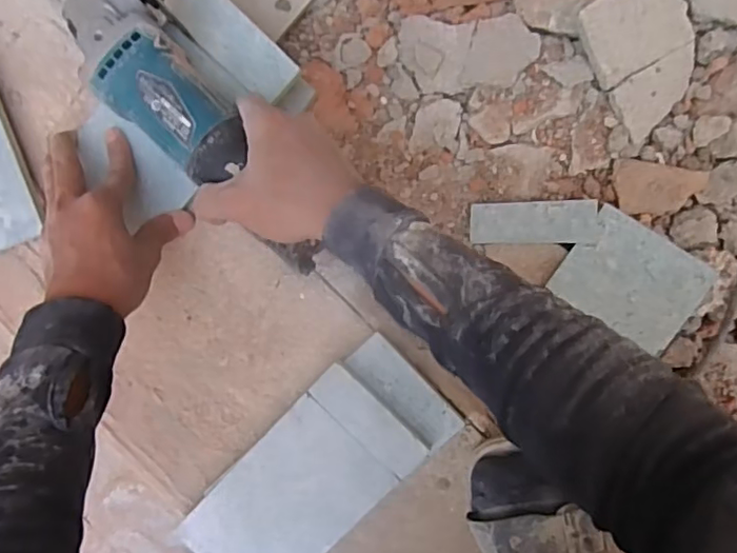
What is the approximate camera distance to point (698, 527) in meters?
0.23

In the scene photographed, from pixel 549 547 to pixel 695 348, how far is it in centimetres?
20.0

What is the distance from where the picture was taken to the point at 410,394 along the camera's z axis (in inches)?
18.43

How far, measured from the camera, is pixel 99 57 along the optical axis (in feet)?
1.34

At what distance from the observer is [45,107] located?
0.50 m

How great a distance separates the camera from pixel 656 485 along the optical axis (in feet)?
0.83

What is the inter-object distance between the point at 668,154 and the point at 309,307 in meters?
0.31

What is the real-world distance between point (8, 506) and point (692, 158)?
510 millimetres

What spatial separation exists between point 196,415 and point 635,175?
40.6cm

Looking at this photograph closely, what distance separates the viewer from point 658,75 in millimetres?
472

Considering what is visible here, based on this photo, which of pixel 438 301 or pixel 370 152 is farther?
pixel 370 152

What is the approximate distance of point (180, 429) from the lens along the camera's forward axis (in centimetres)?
50.9

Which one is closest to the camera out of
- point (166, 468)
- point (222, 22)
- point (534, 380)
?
point (534, 380)

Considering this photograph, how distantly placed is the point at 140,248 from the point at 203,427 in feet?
0.54

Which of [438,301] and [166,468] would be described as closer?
[438,301]

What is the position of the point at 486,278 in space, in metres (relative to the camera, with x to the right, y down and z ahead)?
(0.063, 0.001, 0.316)

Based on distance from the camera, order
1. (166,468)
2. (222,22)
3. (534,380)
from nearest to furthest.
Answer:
(534,380)
(222,22)
(166,468)

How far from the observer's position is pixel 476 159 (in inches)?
20.05

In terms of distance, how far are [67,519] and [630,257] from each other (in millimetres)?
419

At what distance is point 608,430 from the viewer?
0.888 ft

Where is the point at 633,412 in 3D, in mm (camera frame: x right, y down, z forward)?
(119, 61, 265)

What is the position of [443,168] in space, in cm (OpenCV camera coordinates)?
(6.5, -9.2, 51.8)
